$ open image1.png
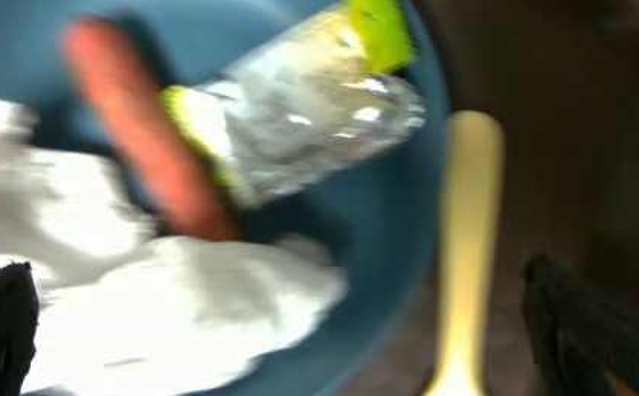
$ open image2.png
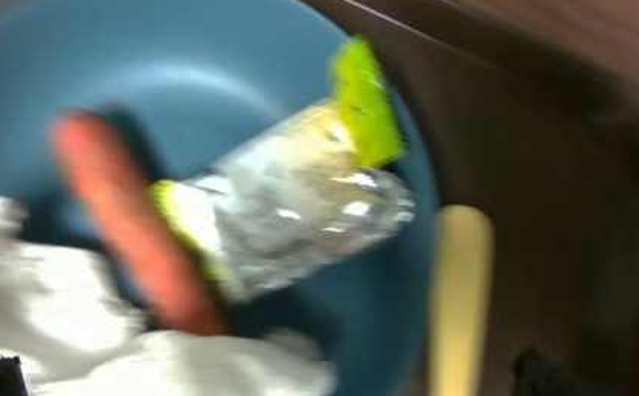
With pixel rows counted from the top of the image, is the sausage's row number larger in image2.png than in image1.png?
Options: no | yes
yes

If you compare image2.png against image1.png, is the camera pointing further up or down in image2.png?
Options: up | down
up

